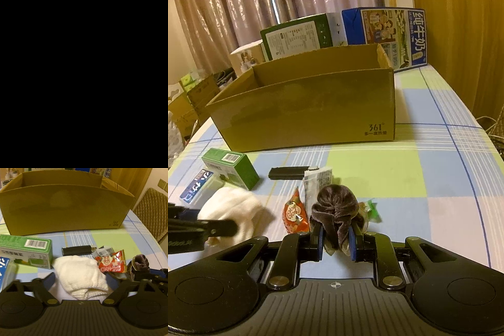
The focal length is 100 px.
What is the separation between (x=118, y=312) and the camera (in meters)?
0.050

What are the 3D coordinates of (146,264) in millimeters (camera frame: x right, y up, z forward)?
(120, -24, 156)

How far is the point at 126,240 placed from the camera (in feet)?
0.947

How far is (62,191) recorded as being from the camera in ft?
0.506

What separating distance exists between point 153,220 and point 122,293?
877 millimetres

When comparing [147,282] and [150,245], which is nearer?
[147,282]

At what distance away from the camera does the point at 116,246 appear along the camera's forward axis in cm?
26.2

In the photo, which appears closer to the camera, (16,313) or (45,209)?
(16,313)

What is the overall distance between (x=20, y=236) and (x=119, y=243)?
0.252m

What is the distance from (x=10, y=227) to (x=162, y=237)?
91.1cm

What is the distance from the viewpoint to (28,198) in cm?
13.9

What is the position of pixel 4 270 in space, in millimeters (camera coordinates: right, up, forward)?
(-137, -33, 124)

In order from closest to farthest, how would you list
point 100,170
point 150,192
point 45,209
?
point 45,209 → point 100,170 → point 150,192

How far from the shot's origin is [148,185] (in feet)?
2.066

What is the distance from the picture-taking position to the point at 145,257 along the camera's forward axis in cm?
16.3

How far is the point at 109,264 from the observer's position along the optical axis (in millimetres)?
171

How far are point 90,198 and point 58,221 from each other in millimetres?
90

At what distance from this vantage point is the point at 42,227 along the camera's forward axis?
0.213m

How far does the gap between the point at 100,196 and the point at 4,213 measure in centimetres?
21.2

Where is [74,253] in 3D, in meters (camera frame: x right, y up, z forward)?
(-0.021, -0.003, 0.209)

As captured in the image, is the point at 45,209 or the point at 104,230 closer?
the point at 45,209

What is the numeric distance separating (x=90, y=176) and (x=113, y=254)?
33.6cm

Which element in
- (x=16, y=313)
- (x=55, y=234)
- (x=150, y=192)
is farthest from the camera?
(x=150, y=192)
